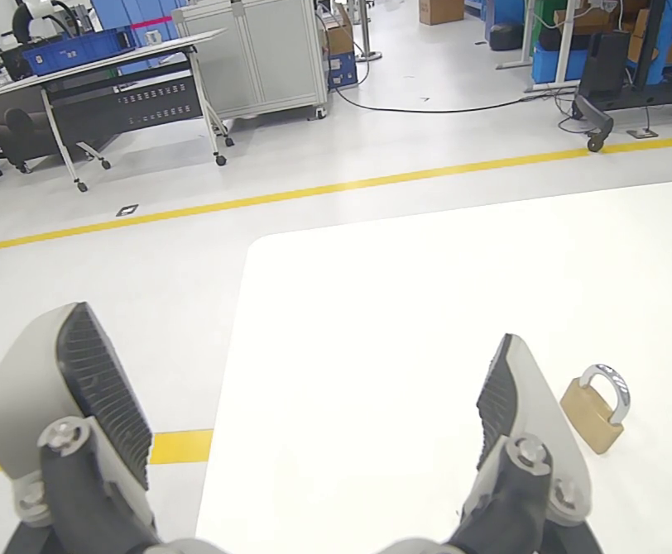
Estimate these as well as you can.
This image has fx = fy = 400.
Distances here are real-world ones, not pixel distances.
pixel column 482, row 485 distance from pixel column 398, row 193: 2.0 metres.
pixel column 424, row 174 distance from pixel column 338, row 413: 2.0 metres.
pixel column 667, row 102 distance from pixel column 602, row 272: 2.6 metres.
